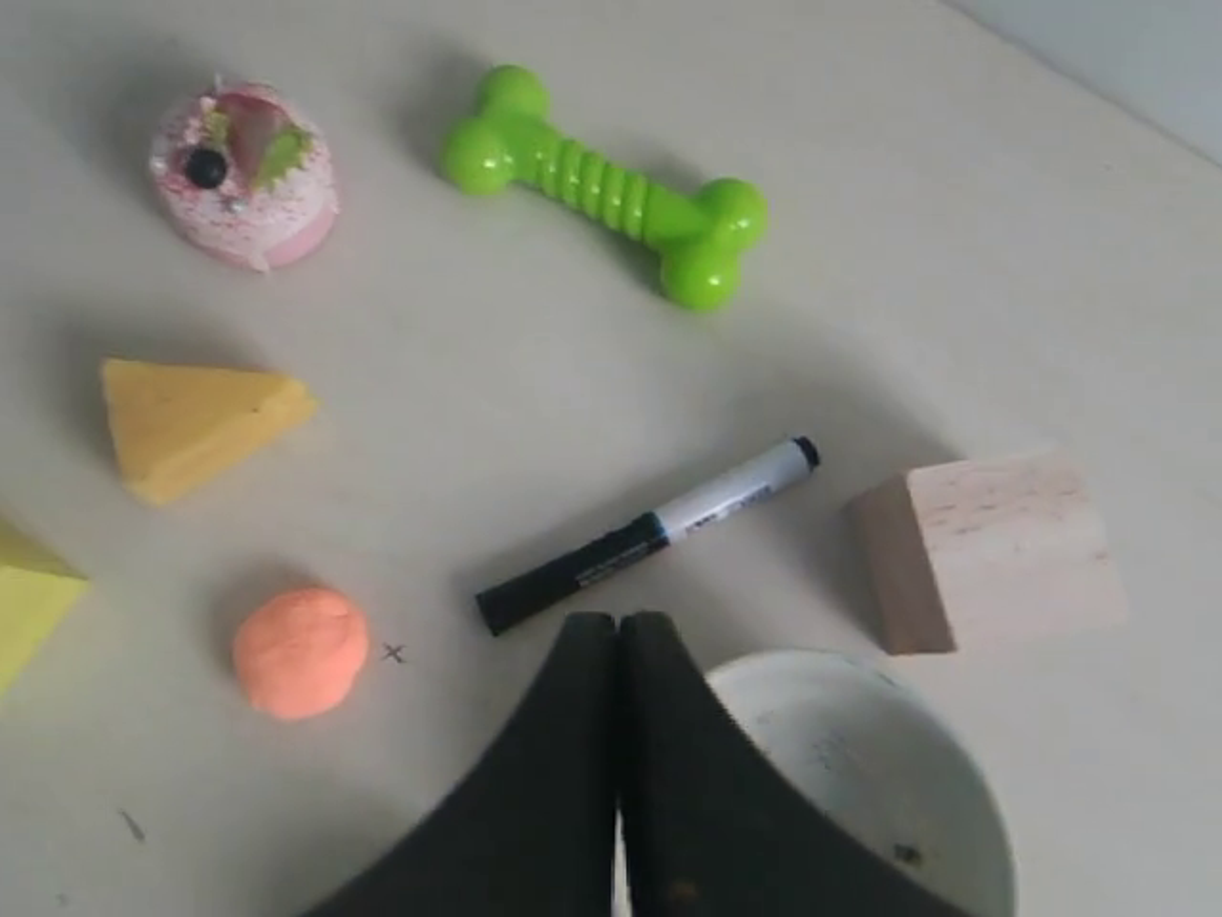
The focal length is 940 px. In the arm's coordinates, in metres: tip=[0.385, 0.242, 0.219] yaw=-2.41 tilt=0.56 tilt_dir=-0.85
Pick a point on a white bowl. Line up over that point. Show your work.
White bowl: pixel (854, 740)
Spot straight below the gripper: (590, 636)
Offset right in the image ≈ 0.092 m
Offset up in the image ≈ -0.033 m
Image right, in the arm's axes = (cos(yaw), sin(yaw)) = (cos(-2.41), sin(-2.41)) = (-0.744, -0.668)
Image up, in the arm's axes = (-sin(yaw), cos(yaw)) = (0.668, -0.744)
Move = offset right × image right + offset up × image up = 0.092 × (-0.744, -0.668) + (-0.033) × (0.668, -0.744) = (-0.090, -0.037) m
Goal = tip + move = (0.385, 0.242) + (-0.090, -0.037) = (0.295, 0.205) m
Distance to move = √((-0.090)² + (-0.037)²) = 0.097 m
Lined up already (within 0.02 m)? 0.097 ≥ 0.02, so no
